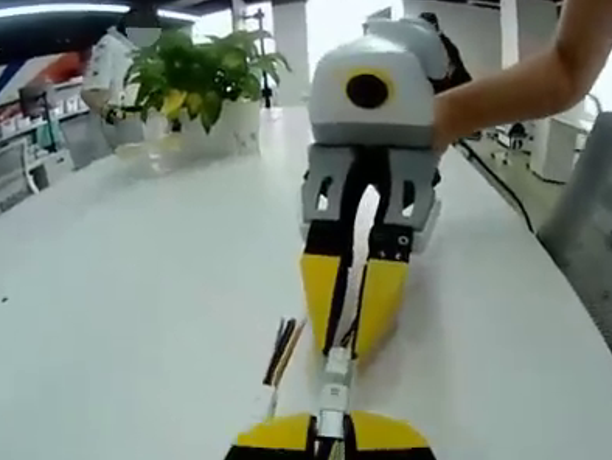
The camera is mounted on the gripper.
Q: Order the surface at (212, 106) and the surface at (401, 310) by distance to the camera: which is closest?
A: the surface at (401, 310)
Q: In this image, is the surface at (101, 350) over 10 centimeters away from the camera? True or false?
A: true
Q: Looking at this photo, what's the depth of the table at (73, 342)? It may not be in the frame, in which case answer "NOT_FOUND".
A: 20.6 centimeters
